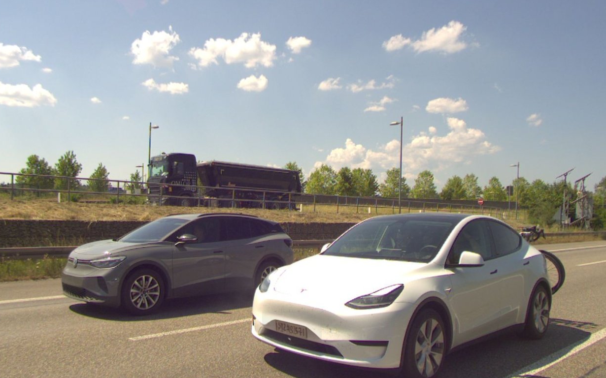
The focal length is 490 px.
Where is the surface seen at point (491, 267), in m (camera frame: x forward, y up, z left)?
(5.78, -0.85, -2.09)

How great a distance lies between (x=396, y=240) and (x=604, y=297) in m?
6.06

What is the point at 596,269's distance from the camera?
16.6 metres

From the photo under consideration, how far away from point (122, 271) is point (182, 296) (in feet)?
3.75

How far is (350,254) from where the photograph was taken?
19.3 feet

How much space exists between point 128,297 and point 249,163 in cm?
2552

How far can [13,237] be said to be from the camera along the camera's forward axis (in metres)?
13.8

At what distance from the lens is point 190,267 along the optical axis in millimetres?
7995

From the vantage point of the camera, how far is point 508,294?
5.97 meters

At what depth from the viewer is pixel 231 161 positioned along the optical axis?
31857 millimetres

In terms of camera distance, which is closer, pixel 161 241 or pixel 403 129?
pixel 161 241

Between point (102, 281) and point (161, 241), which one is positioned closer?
point (102, 281)

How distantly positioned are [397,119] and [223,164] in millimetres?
12202

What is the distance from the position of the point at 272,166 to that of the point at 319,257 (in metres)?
28.3

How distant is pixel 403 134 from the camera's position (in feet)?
112

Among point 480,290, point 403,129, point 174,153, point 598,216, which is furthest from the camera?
point 598,216

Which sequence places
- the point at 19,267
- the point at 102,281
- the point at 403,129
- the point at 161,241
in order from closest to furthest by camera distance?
the point at 102,281 → the point at 161,241 → the point at 19,267 → the point at 403,129

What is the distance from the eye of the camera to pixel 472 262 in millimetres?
5303

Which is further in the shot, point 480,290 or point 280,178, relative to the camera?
point 280,178

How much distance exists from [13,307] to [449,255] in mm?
6950

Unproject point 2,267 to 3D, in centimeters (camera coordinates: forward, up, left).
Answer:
(1102, -183, 732)

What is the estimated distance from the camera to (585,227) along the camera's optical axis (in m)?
51.7

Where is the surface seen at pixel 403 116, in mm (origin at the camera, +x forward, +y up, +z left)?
(34047, 4584, -6559)
